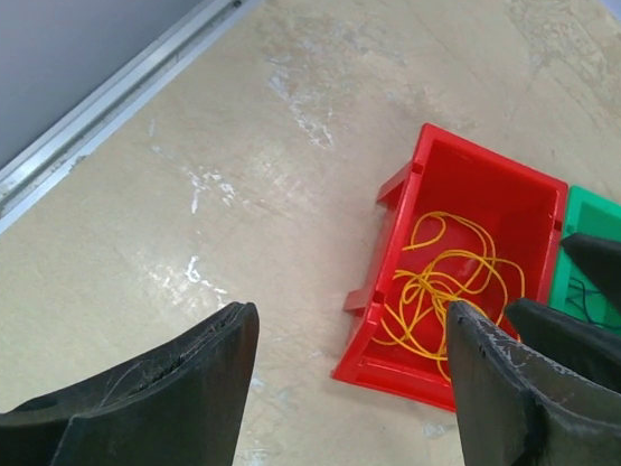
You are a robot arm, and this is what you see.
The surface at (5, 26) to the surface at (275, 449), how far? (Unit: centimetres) 31.2 centimetres
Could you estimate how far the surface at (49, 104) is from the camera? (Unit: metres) 0.370 metres
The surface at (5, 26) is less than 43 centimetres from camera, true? yes
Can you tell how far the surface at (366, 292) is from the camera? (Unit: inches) 12.7 inches
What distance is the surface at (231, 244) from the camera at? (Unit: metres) 0.364 metres
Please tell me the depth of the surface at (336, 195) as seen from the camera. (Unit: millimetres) 383 millimetres
